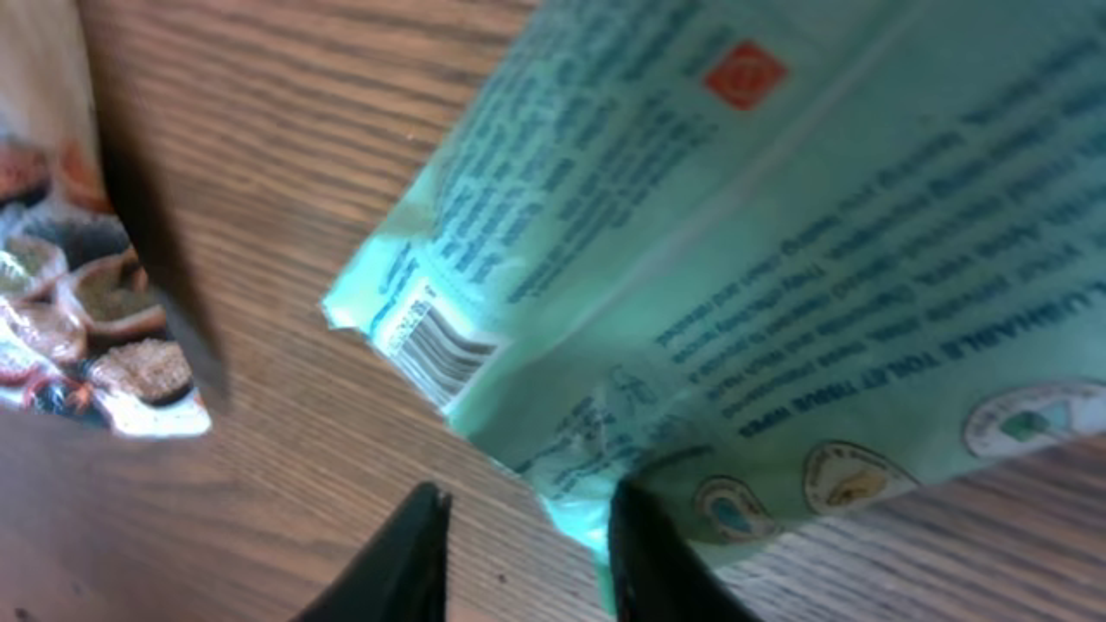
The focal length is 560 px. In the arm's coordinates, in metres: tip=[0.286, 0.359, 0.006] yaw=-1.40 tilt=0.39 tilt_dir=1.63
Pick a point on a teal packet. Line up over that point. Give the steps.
Teal packet: pixel (723, 282)
Going straight down, the gripper lands at: (553, 502)
Offset right in the picture ≈ 0.024 m
Offset up in the picture ≈ 0.044 m
Picture right, in the arm's axes = (cos(yaw), sin(yaw)) = (cos(-1.40), sin(-1.40)) = (0.170, -0.985)
Picture up, in the arm's axes = (-sin(yaw), cos(yaw)) = (0.985, 0.170)
Move = offset right × picture right + offset up × picture up = 0.024 × (0.170, -0.985) + 0.044 × (0.985, 0.170) = (0.047, -0.016) m
Goal = tip + move = (0.286, 0.359) + (0.047, -0.016) = (0.333, 0.343) m
Distance to move = √(0.047² + (-0.016)²) = 0.050 m
Lined up before the move (within 0.02 m)? 0.050 ≥ 0.02, so no
